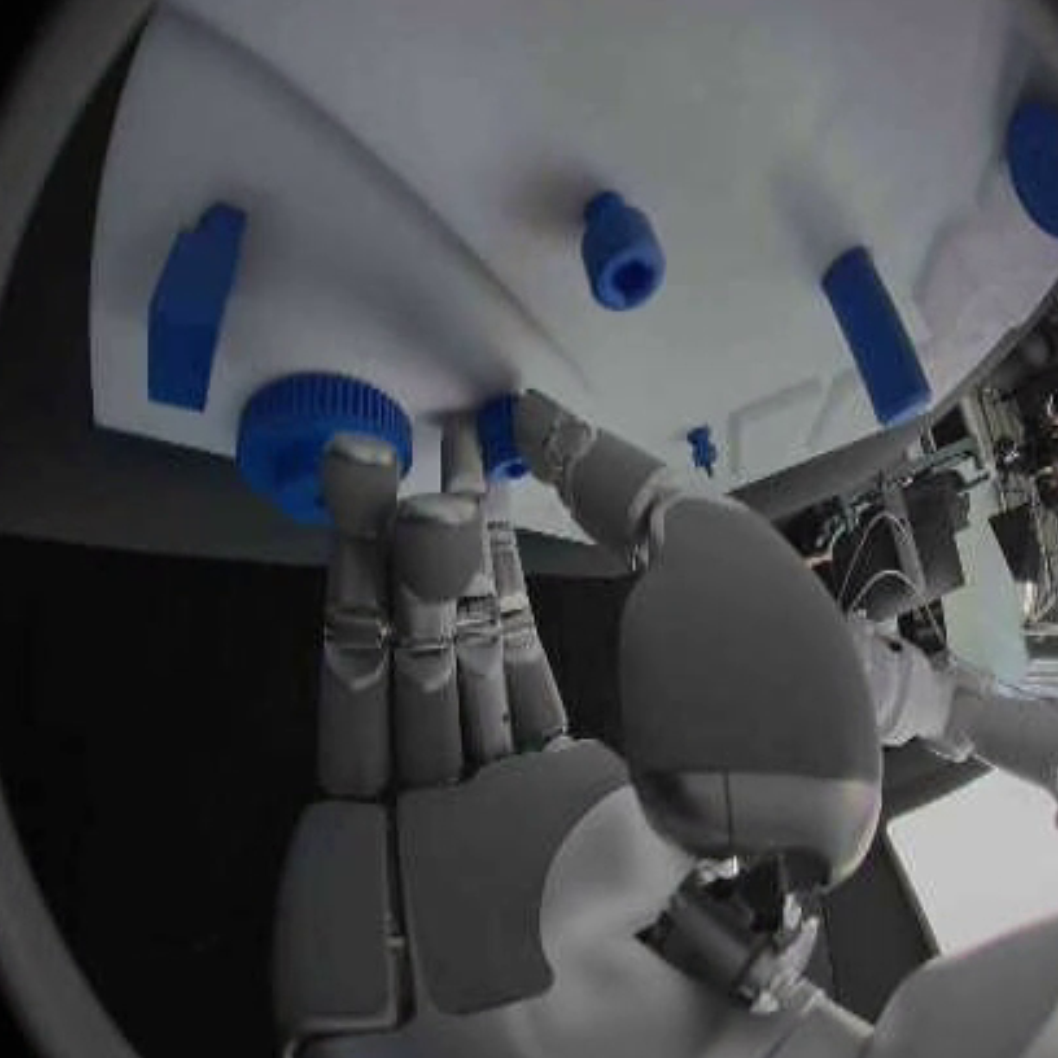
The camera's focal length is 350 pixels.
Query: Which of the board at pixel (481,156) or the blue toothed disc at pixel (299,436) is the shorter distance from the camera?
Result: the board
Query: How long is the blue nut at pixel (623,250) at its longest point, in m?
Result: 0.018 m
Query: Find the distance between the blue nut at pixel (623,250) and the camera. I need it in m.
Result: 0.045 m
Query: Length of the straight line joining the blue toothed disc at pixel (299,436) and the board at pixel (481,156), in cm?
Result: 8.1 cm
